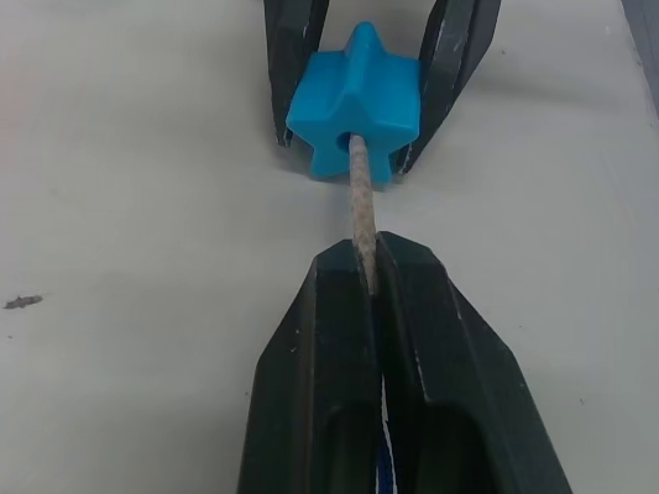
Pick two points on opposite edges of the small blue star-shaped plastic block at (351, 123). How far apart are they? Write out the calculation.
Actual size ~ 3.8 cm
Edges: (326, 178), (385, 51)
Apparent size = sqrt((385 - 326)**2 + (178 - 51)**2) = 140 px
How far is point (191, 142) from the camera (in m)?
0.143
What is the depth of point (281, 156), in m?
0.143
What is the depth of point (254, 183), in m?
0.137
